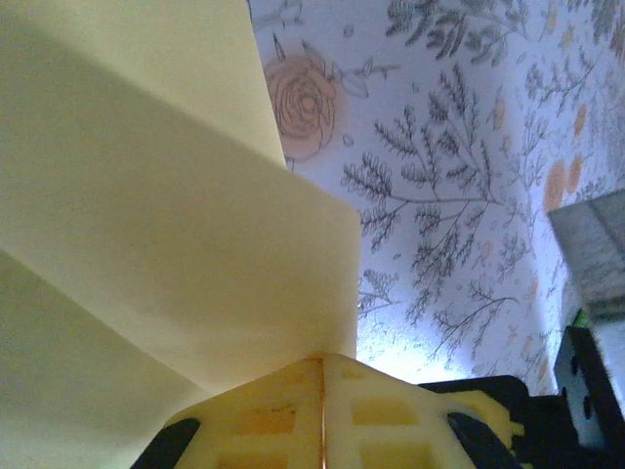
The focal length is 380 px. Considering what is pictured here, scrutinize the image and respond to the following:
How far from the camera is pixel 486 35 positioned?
0.157 m

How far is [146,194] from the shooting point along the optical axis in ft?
0.241

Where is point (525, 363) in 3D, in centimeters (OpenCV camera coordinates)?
(15.9, 9.7, 28.5)

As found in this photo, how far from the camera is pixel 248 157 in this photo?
0.086m

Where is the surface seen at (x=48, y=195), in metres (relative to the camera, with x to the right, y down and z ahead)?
(-0.046, -0.007, 0.064)

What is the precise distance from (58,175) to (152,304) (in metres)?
0.030

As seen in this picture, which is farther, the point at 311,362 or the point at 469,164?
the point at 469,164

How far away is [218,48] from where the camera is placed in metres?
0.082

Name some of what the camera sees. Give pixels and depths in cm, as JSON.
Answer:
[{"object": "folded yellow paper", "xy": [147, 225], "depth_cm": 7.5}]

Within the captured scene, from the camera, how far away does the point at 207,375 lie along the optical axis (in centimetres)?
9.0

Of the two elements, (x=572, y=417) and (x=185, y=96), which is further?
(x=572, y=417)

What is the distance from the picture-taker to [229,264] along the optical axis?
86 mm

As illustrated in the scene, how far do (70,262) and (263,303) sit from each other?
0.041 metres

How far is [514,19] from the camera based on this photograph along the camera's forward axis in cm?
17.0

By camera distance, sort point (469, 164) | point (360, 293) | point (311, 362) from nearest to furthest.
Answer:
point (311, 362) < point (360, 293) < point (469, 164)

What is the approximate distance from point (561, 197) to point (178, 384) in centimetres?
27.7

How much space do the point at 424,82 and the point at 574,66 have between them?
0.164 m

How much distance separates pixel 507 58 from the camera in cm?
17.2
